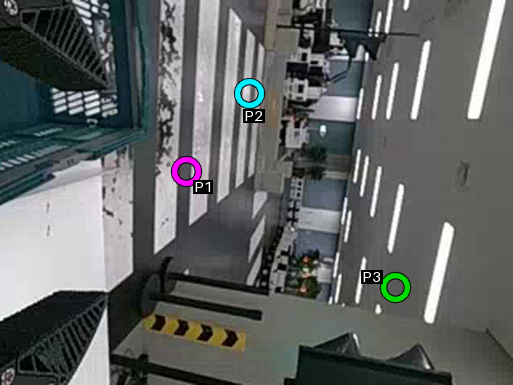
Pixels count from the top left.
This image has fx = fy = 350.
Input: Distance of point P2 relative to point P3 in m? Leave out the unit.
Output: 3.91
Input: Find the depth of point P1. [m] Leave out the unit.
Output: 3.12
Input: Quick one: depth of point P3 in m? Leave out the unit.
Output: 5.79
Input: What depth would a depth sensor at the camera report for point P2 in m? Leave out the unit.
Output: 5.30
